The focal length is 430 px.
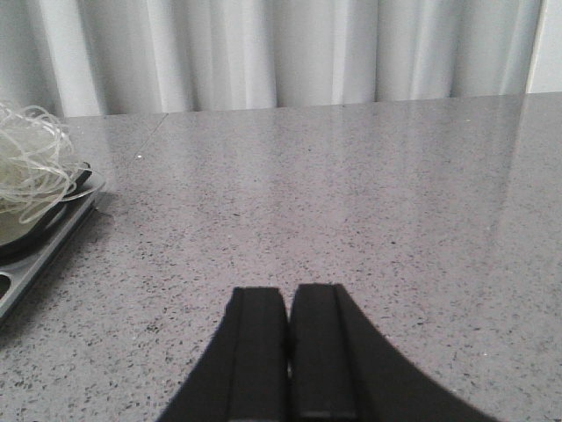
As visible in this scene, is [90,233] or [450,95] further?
[450,95]

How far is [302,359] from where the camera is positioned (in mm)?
82

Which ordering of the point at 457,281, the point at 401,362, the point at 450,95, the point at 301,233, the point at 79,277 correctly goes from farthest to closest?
1. the point at 450,95
2. the point at 301,233
3. the point at 79,277
4. the point at 457,281
5. the point at 401,362

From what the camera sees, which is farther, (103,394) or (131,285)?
(131,285)

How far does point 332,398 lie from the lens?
7.2 centimetres

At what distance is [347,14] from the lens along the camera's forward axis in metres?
0.636

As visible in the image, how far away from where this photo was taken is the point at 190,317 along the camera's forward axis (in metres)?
0.245

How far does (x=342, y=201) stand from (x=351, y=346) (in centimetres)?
29.3

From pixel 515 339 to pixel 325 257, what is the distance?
0.118m

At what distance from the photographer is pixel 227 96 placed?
703 millimetres

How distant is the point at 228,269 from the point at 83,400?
0.113m

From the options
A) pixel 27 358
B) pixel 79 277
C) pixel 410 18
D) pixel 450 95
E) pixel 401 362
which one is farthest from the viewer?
pixel 450 95

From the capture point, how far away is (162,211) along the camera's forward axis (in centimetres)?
36.7

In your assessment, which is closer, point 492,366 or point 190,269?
point 492,366

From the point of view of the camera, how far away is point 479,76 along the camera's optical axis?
2.301 ft

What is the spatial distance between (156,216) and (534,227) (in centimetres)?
29.1

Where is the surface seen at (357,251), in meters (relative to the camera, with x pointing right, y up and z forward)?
(0.055, -0.035, 0.298)

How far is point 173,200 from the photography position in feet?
1.266

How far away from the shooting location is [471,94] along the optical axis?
713 millimetres

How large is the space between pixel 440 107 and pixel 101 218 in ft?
1.621

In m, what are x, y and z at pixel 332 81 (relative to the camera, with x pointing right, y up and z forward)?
(0.086, 0.191, 0.692)

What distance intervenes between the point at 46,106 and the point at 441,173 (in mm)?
618

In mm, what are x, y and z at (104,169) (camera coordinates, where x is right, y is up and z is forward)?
(-185, 34, 464)
